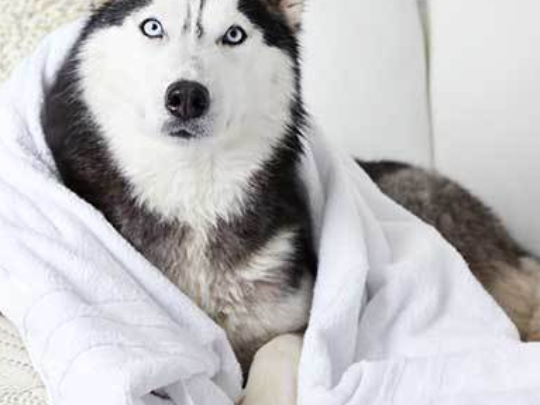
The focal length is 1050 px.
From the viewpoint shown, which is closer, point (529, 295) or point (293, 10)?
point (293, 10)

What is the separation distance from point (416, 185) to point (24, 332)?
0.79 meters

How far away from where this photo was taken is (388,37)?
203cm

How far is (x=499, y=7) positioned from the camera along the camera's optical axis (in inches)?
79.8

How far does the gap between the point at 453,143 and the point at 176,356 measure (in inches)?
38.6

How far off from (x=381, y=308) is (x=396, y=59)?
70 centimetres

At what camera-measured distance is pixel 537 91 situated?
200 cm

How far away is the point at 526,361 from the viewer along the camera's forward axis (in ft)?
4.32

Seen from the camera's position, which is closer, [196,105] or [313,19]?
[196,105]

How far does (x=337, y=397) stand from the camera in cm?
129

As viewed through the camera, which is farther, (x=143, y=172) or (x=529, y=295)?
(x=529, y=295)

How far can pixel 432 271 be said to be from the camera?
150 centimetres

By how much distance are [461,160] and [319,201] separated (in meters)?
0.58

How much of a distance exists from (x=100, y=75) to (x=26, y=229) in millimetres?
227

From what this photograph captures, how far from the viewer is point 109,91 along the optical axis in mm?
1364

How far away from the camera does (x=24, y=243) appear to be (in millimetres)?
1353

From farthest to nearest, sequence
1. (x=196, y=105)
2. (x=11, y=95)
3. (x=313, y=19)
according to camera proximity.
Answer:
1. (x=313, y=19)
2. (x=11, y=95)
3. (x=196, y=105)

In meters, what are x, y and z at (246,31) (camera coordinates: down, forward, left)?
(-0.22, 1.35, 0.03)

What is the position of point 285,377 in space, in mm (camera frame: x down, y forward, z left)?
(220, 1333, -19)

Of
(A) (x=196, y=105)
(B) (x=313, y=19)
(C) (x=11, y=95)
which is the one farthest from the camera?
(B) (x=313, y=19)

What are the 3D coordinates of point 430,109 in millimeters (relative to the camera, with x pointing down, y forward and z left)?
(-182, 2065, -314)

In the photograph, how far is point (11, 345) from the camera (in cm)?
132

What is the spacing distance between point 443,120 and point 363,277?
0.72 meters
